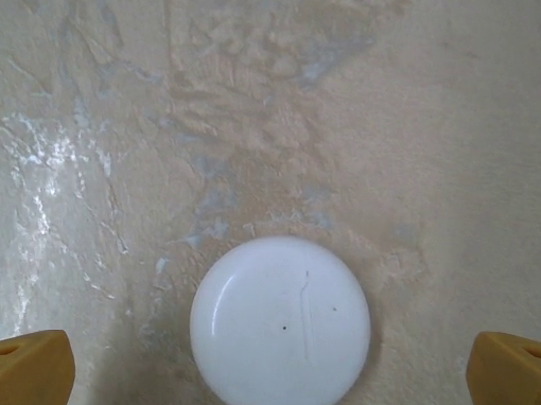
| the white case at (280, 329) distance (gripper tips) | 15 mm. |
